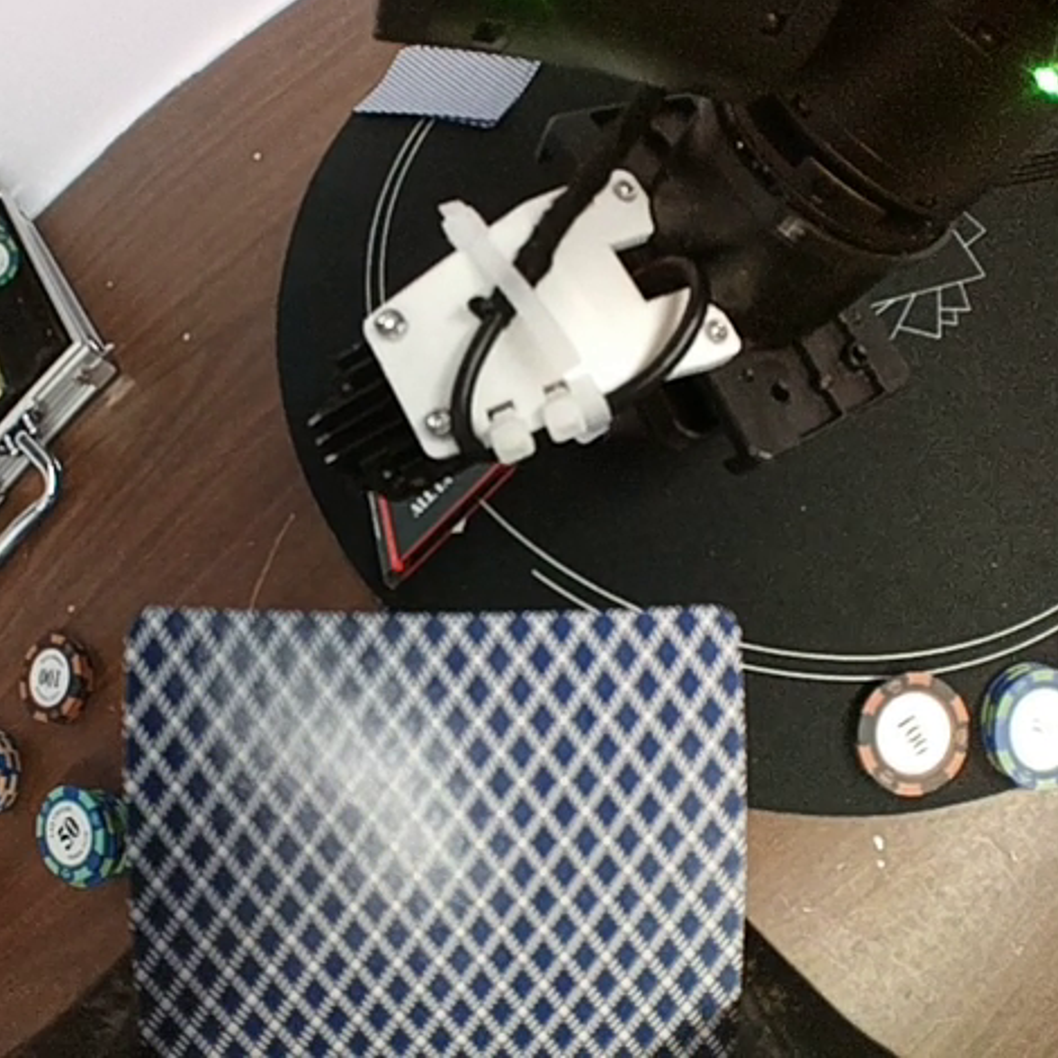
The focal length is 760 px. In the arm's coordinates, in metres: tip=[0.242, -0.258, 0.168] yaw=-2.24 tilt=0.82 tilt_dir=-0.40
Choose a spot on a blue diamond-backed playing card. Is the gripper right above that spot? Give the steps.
Blue diamond-backed playing card: at (435, 822)
Going straight down, the gripper lands at: (451, 932)
Offset right in the picture ~ 0.008 m, ignoring height (the point only appears left of the landing spot because of the viewpoint)
Offset up in the picture ~ 0.016 m
Picture right, in the arm's axes = (cos(yaw), sin(yaw)) = (cos(-2.24), sin(-2.24)) = (-0.620, -0.784)
Picture up, in the arm's axes = (-sin(yaw), cos(yaw)) = (0.784, -0.620)
Move = offset right * picture right + offset up * picture up = 0.008 * (-0.620, -0.784) + 0.016 * (0.784, -0.620) = (0.008, -0.016) m
Goal = tip + move = (0.242, -0.258) + (0.008, -0.016) = (0.250, -0.274) m
Length of the move = sqrt(0.008**2 + (-0.016)**2) = 0.018 m
Lined up (within 0.02 m)? 0.018 < 0.02, so yes
